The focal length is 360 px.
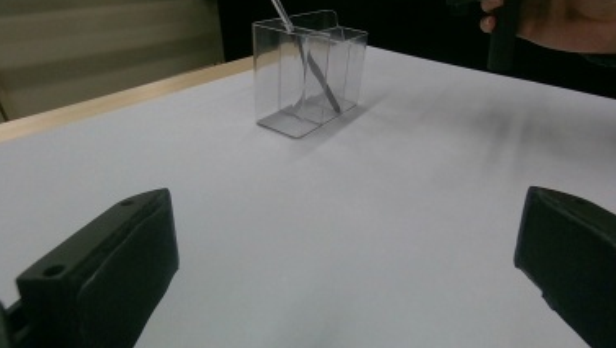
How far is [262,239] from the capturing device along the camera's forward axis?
23.3cm

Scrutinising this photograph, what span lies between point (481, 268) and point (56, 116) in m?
0.460

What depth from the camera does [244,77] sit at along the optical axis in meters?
0.494

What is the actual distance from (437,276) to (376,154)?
5.80 inches

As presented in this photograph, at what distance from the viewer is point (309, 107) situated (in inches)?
13.70

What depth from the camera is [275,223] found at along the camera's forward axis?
0.813ft

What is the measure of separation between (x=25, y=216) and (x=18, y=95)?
136.8cm

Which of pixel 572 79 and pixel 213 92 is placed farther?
pixel 572 79

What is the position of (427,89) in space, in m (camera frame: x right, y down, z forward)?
(0.169, -0.120, 0.502)

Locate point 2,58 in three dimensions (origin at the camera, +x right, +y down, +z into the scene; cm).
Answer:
(-102.7, -39.0, 119.6)

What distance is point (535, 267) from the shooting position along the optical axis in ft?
0.274

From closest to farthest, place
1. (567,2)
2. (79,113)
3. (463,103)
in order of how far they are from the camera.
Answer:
(567,2), (79,113), (463,103)

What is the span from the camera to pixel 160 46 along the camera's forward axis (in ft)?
5.477

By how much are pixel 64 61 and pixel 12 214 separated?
1.413 m

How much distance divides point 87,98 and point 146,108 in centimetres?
132.7

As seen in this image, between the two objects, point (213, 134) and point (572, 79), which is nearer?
point (213, 134)

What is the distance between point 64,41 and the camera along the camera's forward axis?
1335mm

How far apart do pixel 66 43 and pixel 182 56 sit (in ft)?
1.765

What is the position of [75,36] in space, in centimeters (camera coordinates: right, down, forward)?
(-88.8, -52.5, 136.0)

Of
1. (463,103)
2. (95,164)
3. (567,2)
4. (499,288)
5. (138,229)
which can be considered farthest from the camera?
(463,103)

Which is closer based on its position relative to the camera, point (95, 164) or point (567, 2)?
point (95, 164)

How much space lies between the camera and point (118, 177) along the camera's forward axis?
280 millimetres

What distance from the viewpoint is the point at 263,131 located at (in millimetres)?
362
